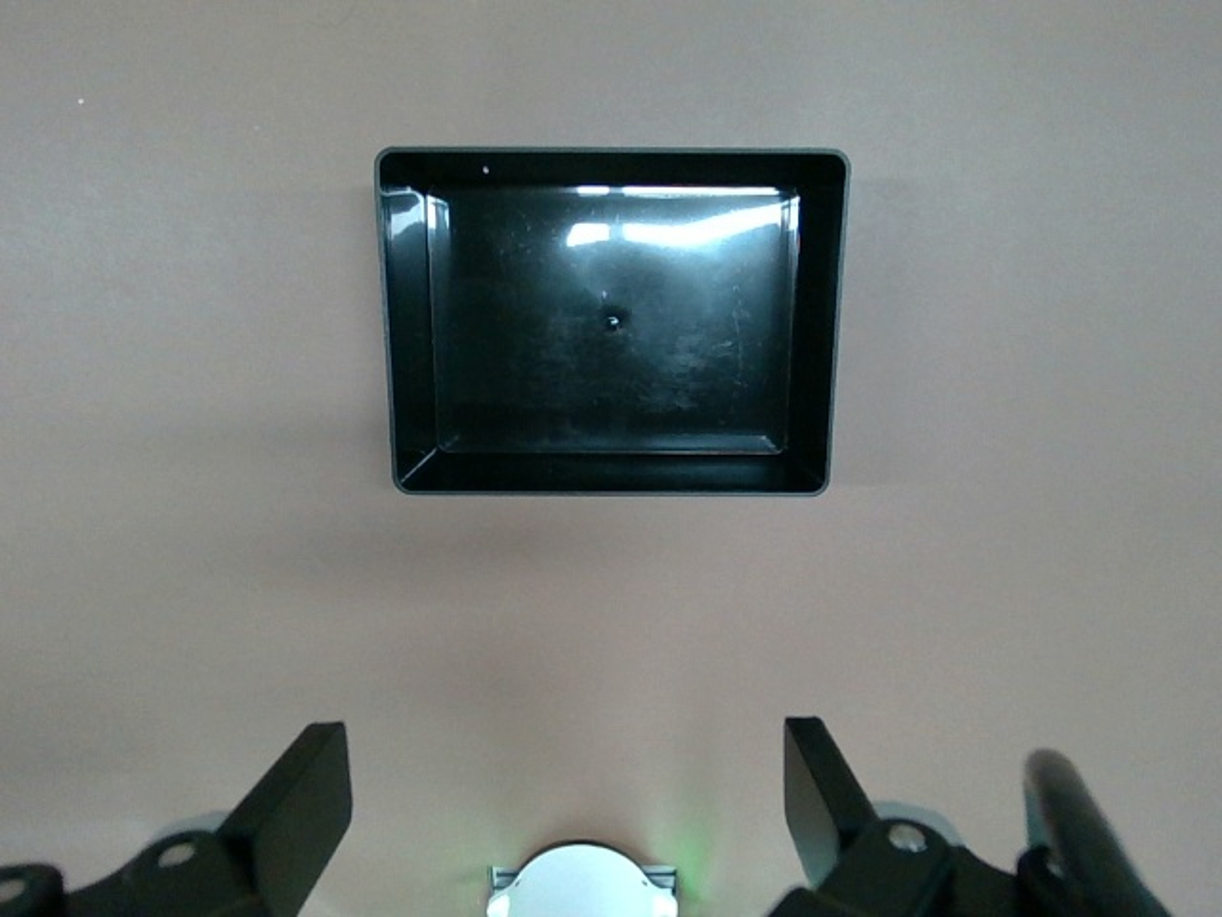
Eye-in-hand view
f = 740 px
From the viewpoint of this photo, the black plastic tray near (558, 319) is 61.9 centimeters away.
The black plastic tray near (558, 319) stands 7.8 centimeters high.
